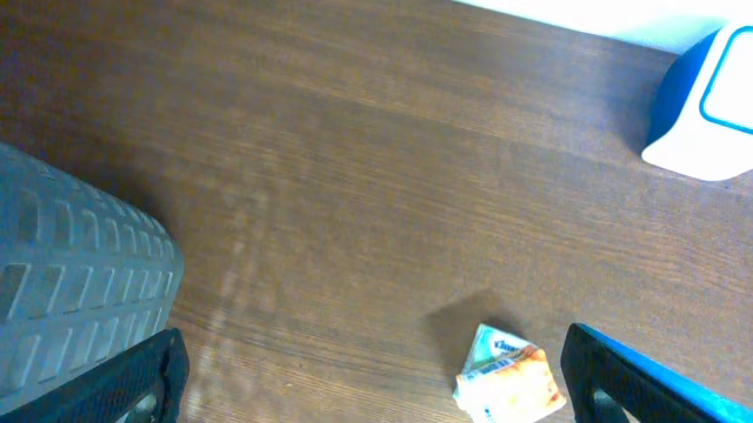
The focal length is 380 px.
* **sideways alignment to the grey ribbed basket at (x=92, y=259):** left by 16.9 cm
* **remaining gripper advance to the grey ribbed basket at (x=92, y=259):** 11.8 cm
